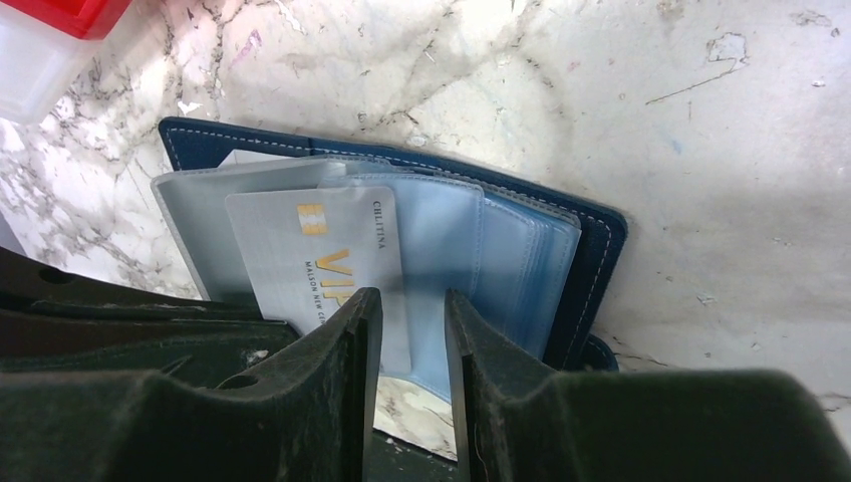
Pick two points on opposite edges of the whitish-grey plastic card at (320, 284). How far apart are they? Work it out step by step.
True span ≈ 5.4 cm
Edge pixels: (253, 289), (402, 279)
Span in the image = √((402 − 253)² + (289 − 279)²) = 149 px
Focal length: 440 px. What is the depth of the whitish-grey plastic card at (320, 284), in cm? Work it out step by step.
Depth = focal length × true span / span in the image = 440 × 5.4 / 149 = 15.9 cm
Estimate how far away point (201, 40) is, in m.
0.177
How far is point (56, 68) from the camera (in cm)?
18.5
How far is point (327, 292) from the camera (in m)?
0.159
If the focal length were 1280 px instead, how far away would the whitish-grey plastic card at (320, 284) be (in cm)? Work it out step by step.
Depth = focal length × true span / span in the image = 1280 × 5.4 / 149 = 46.4 cm
